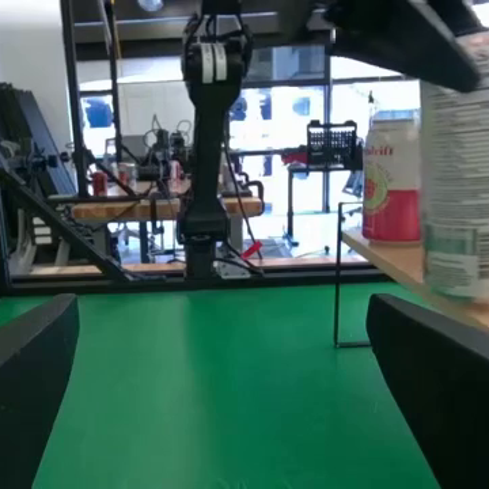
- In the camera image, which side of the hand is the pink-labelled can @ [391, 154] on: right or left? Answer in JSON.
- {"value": "right"}
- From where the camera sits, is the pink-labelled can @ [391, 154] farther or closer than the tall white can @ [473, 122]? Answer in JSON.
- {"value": "farther"}
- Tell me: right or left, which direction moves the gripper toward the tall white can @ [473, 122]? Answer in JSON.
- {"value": "right"}
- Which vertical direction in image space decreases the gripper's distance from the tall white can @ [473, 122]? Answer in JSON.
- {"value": "up"}
